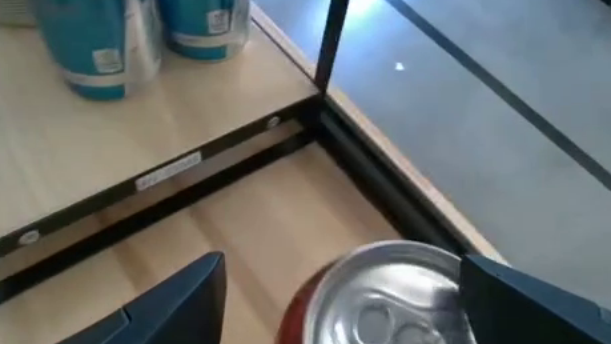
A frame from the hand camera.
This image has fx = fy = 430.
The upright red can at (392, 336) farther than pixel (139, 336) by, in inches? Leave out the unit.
1.9

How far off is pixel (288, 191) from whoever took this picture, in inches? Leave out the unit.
10.5

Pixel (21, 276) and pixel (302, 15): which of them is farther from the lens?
pixel (302, 15)

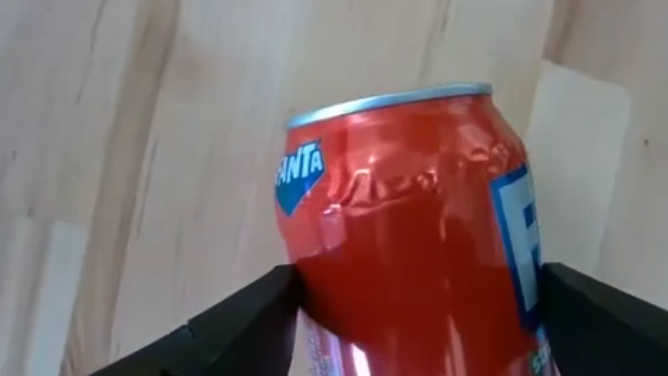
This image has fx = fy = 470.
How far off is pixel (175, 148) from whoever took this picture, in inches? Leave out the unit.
4.8

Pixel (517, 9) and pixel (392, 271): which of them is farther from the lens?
pixel (517, 9)

